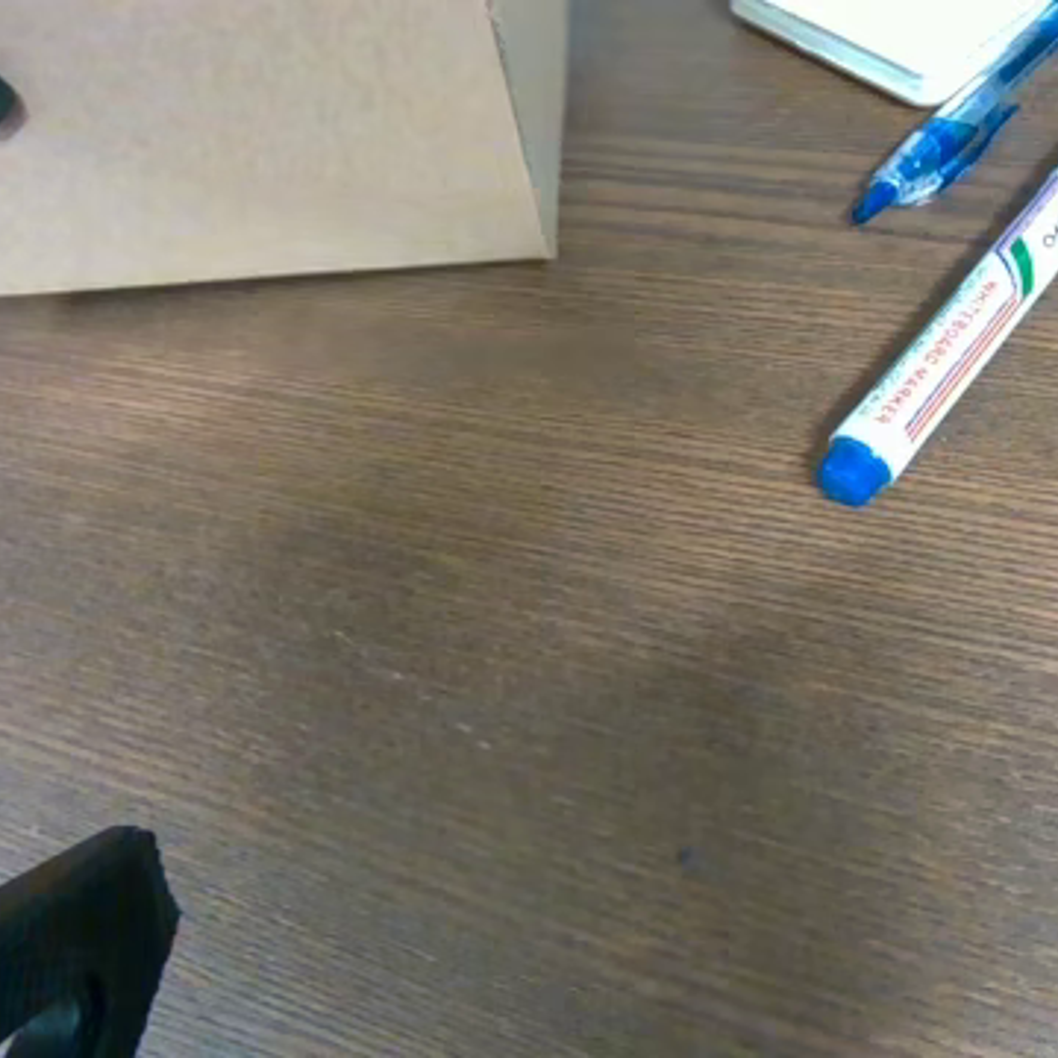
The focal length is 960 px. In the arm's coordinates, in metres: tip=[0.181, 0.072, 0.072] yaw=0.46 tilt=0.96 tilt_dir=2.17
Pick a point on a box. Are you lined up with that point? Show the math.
Box: at (260, 136)
Going straight down, the gripper lands at: (718, 957)
Error right in the image: about -0.089 m
Error up in the image: about 0.162 m
Image right, in the arm's axes = (cos(yaw), sin(yaw)) = (cos(0.46), sin(0.46)) = (0.896, 0.444)
Image up, in the arm's axes = (-sin(yaw), cos(yaw)) = (-0.444, 0.896)
Move = error right * image right + error up * image up = -0.089 * (0.896, 0.444) + 0.162 * (-0.444, 0.896) = (-0.152, 0.106) m
Target = tip + move = (0.181, 0.072) + (-0.152, 0.106) = (0.029, 0.178) m
Distance to move = sqrt((-0.152)^2 + 0.106^2) = 0.185 m
Lined up (within 0.02 m)? 0.185 >= 0.02, so no
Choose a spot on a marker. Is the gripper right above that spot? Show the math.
Marker: at (880, 439)
Going straight down, the gripper lands at: (718, 957)
Error right in the image: about 0.038 m
Error up in the image: about 0.095 m
Image right, in the arm's axes = (cos(yaw), sin(yaw)) = (cos(0.46), sin(0.46)) = (0.896, 0.444)
Image up, in the arm's axes = (-sin(yaw), cos(yaw)) = (-0.444, 0.896)
Move = error right * image right + error up * image up = 0.038 * (0.896, 0.444) + 0.095 * (-0.444, 0.896) = (-0.008, 0.102) m
Target = tip + move = (0.181, 0.072) + (-0.008, 0.102) = (0.173, 0.174) m
Distance to move = sqrt((-0.008)^2 + 0.102^2) = 0.102 m
Lined up (within 0.02 m)? 0.102 >= 0.02, so no
